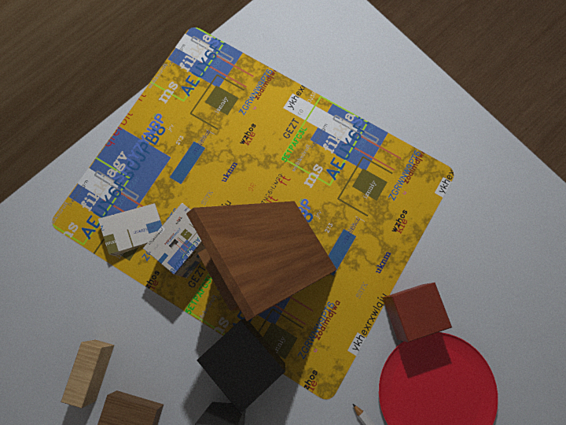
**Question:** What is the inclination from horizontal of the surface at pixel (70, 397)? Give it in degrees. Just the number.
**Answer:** 0

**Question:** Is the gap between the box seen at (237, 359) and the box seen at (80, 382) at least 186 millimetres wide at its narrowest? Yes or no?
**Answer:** No

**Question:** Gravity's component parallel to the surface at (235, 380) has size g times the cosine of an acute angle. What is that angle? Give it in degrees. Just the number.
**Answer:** 90

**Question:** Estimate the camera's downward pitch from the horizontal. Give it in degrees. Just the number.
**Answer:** 78

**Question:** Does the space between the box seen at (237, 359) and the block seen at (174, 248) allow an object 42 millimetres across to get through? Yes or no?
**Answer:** Yes

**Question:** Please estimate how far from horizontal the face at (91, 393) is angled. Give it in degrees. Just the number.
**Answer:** 90

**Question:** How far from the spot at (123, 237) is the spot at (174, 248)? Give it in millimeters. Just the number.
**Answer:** 99

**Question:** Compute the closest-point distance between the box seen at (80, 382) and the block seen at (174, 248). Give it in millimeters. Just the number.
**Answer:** 116

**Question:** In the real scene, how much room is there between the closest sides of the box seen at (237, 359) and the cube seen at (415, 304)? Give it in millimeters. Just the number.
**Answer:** 139

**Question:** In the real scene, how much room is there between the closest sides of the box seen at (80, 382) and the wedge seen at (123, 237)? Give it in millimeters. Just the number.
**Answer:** 104

